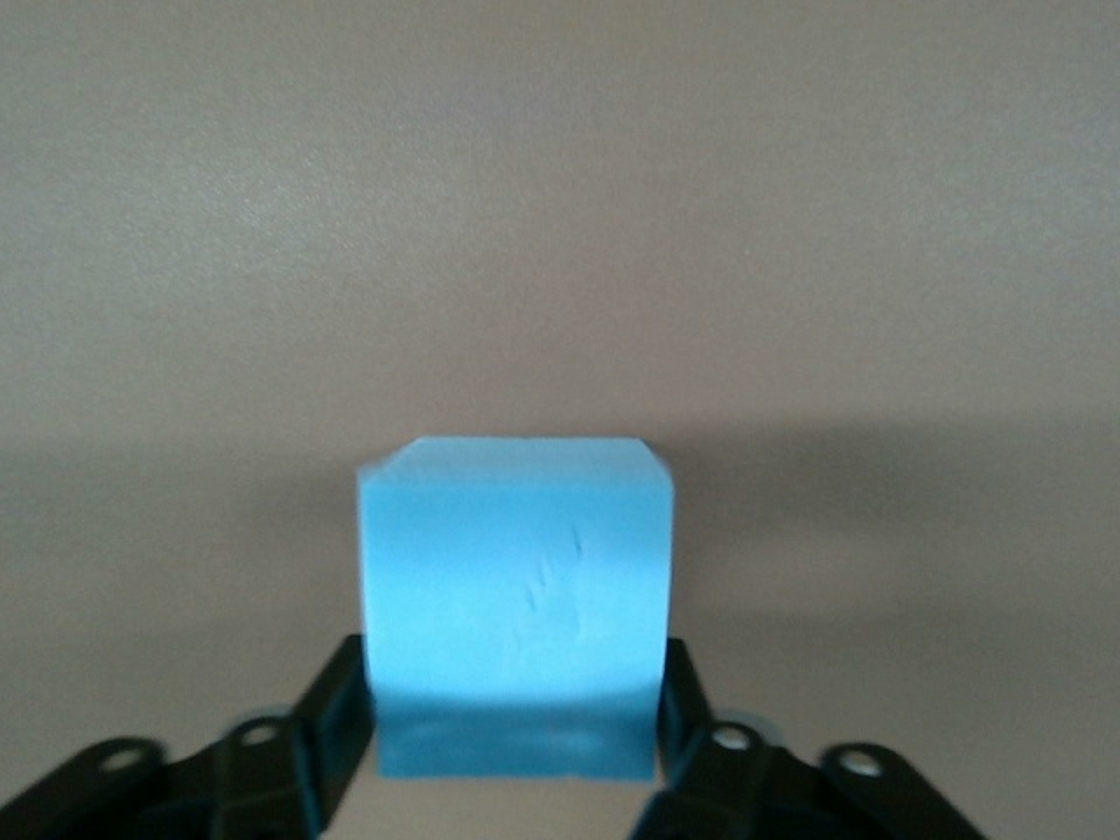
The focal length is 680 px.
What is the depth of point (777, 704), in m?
0.188
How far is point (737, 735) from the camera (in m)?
0.112
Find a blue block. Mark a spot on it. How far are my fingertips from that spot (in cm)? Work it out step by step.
Where the fingertips would meet: at (519, 669), depth ≈ 16.4 cm
Blue block: at (515, 552), depth ≈ 12.4 cm
Ahead = object depth − fingertip depth = 12.4 − 16.4 = -4.0 cm
Right of the fingertips ≈ 0.2 cm
Down from the fingertips ≈ -3.6 cm
Straight-line distance = √(ahead² + right² + down²) = √((-4.0)² + 0.2² + (-3.6)²) = 5.4 cm
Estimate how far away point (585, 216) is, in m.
0.172
